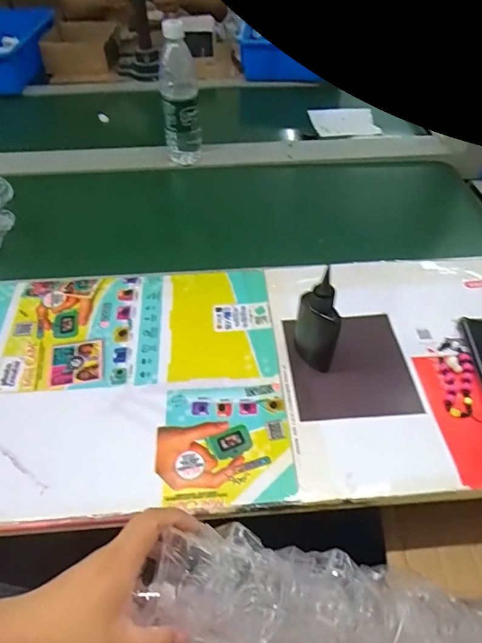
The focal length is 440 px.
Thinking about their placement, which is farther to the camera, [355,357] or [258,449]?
[355,357]

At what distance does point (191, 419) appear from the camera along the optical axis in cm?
48.3

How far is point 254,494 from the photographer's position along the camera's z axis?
0.431 metres

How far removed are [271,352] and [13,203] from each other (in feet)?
1.766

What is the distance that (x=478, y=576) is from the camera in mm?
480

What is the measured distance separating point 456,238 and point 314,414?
0.639 meters

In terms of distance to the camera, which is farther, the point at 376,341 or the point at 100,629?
the point at 376,341

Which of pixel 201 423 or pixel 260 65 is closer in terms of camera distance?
pixel 201 423

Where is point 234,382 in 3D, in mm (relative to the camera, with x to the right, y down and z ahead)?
(-8, 72, 522)

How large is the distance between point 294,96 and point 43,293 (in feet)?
2.998

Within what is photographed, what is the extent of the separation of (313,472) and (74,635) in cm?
24.3

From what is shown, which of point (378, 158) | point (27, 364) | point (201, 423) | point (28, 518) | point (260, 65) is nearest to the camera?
point (28, 518)

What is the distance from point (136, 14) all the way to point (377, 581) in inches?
49.32

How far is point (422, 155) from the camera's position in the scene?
0.900 m

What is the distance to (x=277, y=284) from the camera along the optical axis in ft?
2.042

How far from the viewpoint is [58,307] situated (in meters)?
0.593

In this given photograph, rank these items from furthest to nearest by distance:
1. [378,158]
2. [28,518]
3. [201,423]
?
[378,158], [201,423], [28,518]

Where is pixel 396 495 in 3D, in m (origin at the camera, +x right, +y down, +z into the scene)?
(0.152, 0.169, 0.433)

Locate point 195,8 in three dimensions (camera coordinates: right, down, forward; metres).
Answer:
(-0.127, -0.876, 1.243)

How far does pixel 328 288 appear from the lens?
453 millimetres

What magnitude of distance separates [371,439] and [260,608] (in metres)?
0.201

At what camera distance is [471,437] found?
1.544ft

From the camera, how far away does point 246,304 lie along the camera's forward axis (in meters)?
0.600
